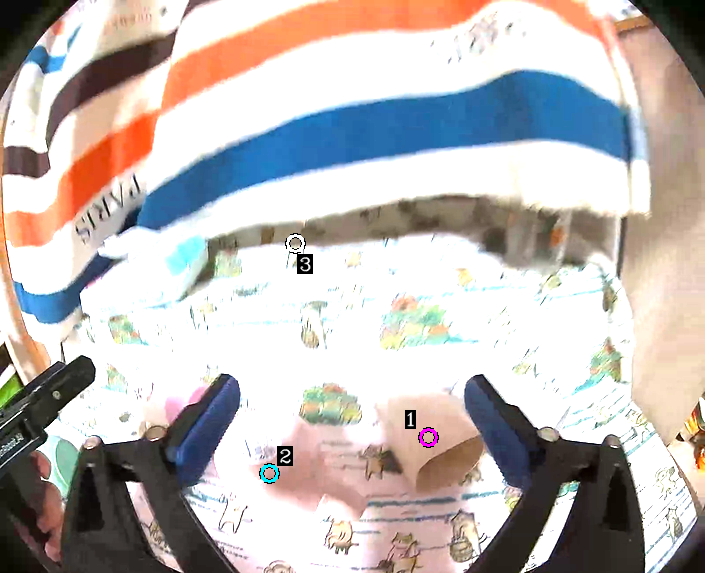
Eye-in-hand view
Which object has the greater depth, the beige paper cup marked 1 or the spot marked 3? The spot marked 3 lies farther out.
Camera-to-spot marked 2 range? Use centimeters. Roughly 14.6 centimetres from the viewpoint.
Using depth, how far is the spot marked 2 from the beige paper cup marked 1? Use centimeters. About 12.2 centimetres apart.
